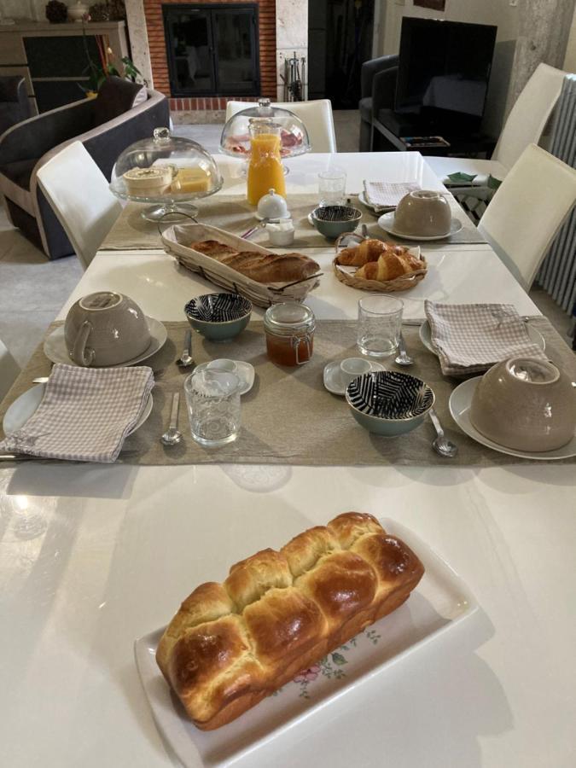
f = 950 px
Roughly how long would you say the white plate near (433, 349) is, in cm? 22.0
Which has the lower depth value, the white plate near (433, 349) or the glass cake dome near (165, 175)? white plate
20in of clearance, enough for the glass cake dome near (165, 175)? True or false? True
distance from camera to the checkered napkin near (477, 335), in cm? 169.4
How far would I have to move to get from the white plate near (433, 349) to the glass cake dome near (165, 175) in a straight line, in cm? 98.6
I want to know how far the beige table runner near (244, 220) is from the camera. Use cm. 225.8
